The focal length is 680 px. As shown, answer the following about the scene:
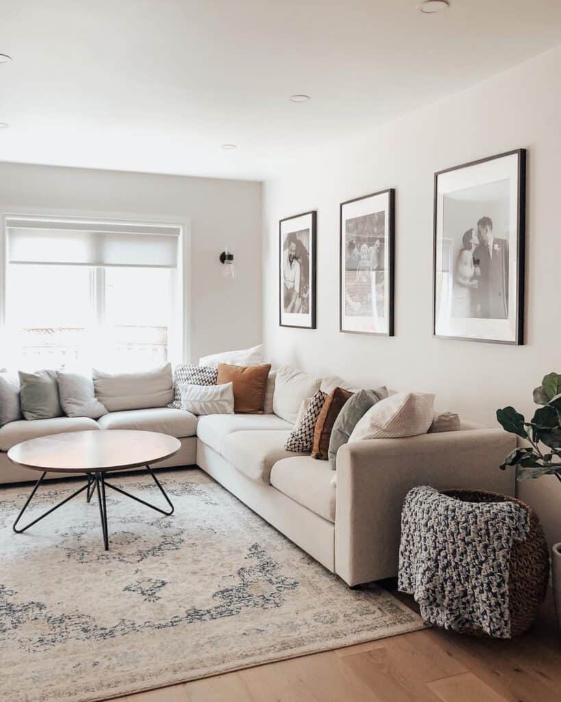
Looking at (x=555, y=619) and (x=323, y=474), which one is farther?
(x=323, y=474)

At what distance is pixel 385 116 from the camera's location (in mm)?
4266

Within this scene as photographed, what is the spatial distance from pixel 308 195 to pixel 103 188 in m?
1.83

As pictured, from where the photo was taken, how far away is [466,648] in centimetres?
259

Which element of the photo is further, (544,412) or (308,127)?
(308,127)

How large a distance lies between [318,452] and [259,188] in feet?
11.4

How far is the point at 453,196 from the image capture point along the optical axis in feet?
12.4

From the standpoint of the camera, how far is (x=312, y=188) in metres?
5.46

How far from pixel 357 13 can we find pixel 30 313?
411 centimetres

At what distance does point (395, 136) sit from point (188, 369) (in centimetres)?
257

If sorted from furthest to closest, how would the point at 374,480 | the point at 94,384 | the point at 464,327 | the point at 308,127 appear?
1. the point at 94,384
2. the point at 308,127
3. the point at 464,327
4. the point at 374,480

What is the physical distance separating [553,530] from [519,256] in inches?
51.9

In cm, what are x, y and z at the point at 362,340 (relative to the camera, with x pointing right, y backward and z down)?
(58, -477, -7)

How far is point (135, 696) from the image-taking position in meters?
2.27

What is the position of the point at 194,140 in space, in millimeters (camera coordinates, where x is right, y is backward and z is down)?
(-617, -4891, -1512)

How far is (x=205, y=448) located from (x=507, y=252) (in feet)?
8.97

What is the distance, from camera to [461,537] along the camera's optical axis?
2.57 m

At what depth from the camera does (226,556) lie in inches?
138

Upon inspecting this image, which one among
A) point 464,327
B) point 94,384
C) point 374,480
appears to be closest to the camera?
point 374,480

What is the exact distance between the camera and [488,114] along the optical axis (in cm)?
356

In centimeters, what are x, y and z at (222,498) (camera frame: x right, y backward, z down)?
(-39, -455, 99)

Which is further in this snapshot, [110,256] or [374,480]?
[110,256]

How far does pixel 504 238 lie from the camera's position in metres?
3.44
